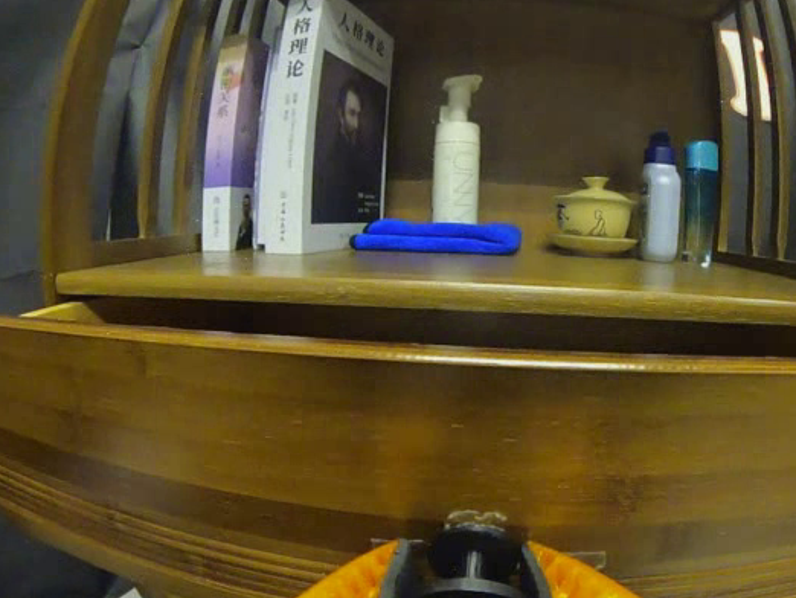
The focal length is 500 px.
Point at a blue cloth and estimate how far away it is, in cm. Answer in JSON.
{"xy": [391, 232], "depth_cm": 39.9}
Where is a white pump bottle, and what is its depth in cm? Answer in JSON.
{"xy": [458, 133], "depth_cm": 41.0}
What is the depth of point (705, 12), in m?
0.406
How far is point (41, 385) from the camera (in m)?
0.137
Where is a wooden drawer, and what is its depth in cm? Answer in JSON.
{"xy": [208, 453], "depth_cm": 13.5}
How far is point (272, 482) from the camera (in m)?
0.136
